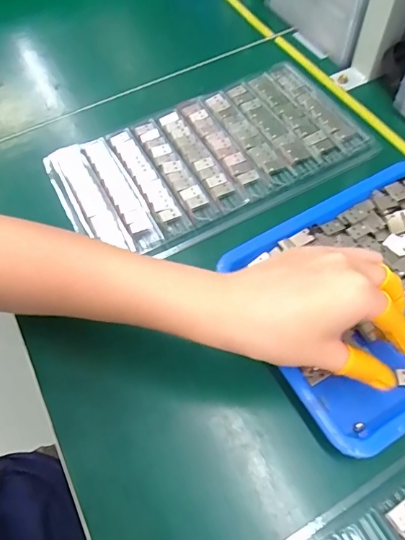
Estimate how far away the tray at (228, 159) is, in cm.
41.8
